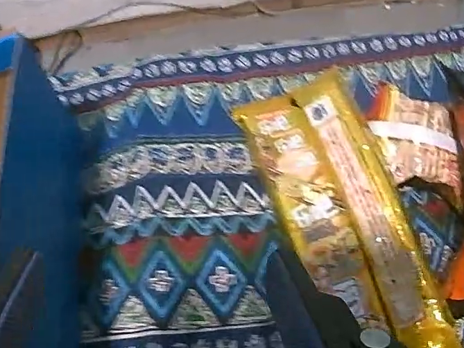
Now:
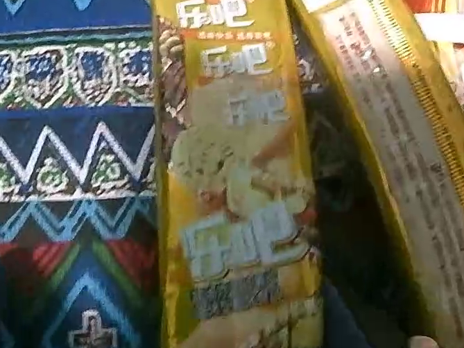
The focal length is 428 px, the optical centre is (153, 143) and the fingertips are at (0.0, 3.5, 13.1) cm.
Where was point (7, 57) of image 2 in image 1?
[165, 148]
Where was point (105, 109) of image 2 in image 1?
[220, 175]
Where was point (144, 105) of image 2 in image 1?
[238, 173]
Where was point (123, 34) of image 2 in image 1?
[224, 138]
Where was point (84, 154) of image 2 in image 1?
[211, 195]
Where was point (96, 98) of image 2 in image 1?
[215, 169]
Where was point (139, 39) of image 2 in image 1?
[232, 141]
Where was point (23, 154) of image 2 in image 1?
[182, 195]
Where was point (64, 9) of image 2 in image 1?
[191, 124]
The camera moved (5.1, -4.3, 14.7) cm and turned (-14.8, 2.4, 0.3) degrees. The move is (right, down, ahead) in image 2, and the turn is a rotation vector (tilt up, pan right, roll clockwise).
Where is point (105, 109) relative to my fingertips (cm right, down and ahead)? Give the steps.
Match in image 1: (220, 175)
Lens distortion: small
With the camera's turn undone = (220, 175) rotated by (14.8, -2.4, -0.3) degrees = (202, 63)
Parallax in x = 202 - 105 = 97 px
Pixels from centre = 202 - 153 = 49 px
Depth = (focal length * move right - pixels from centre * move ahead) / parallax = (428 * 5.1 - 49 * 14.7) / 97 = (2182.8 - 720.3) / 97 = 1462.5 / 97 = 15.1 cm
Right of the camera = (x - centre x) * depth / focal length = (105 - 153) * 15.1 / 428 = -1.7 cm
Down from the camera = (y - centre y) * depth / focal length = (109 - 143) * 15.1 / 428 = -1.2 cm
Offset = (right, down, depth) - fingertips = (-1.7, -1.2, 15.1) - (0.0, 3.5, 13.1) = (-1.7, -4.7, 2.0) cm
Is that point where the fingertips would close? no
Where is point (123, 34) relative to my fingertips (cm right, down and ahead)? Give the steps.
Match in image 1: (224, 138)
Lens distortion: small
With the camera's turn undone = (224, 138) rotated by (14.8, -2.4, -0.3) degrees = (208, 25)
Parallax in x = 208 - 123 = 85 px
Pixels from centre = 208 - 153 = 55 px
Depth = (focal length * move right - pixels from centre * move ahead) / parallax = (428 * 5.1 - 55 * 14.7) / 85 = (2182.8 - 808.5) / 85 = 1374.3 / 85 = 16.2 cm
Right of the camera = (x - centre x) * depth / focal length = (123 - 153) * 16.2 / 428 = -1.1 cm
Down from the camera = (y - centre y) * depth / focal length = (34 - 143) * 16.2 / 428 = -4.1 cm
Offset = (right, down, depth) - fingertips = (-1.1, -4.1, 16.2) - (0.0, 3.5, 13.1) = (-1.1, -7.6, 3.1) cm
Is that point where the fingertips would close? no
